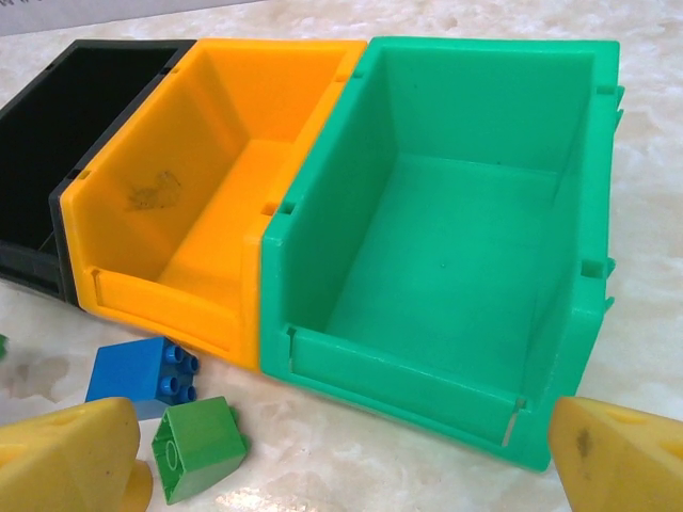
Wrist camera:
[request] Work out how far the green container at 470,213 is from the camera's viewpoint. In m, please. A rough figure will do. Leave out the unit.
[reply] 0.25
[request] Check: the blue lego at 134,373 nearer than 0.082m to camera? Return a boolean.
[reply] False
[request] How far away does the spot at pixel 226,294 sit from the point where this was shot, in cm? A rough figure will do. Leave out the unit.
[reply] 25
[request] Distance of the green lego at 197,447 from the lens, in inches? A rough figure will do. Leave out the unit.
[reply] 7
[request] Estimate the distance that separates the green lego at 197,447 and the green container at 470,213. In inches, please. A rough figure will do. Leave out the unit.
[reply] 7
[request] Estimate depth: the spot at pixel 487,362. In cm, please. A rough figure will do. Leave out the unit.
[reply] 20
